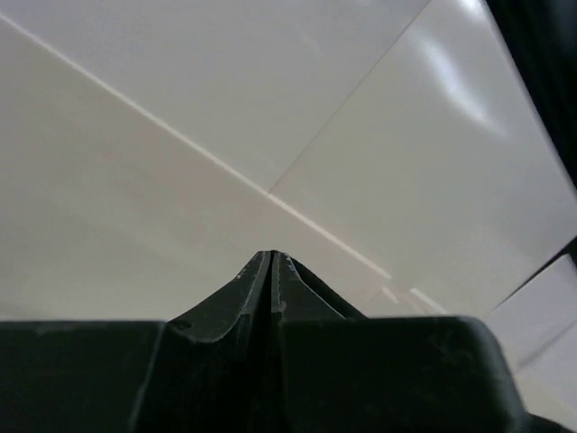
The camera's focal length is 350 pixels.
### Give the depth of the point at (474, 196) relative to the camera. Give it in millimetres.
The depth is 1059 mm.

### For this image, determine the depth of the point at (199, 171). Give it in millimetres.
Approximately 736 mm.

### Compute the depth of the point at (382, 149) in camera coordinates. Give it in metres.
I'd estimate 0.870 m.

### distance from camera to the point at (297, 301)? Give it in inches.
That's 3.5 in.

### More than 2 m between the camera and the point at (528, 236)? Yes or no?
No

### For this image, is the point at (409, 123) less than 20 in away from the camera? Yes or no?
No

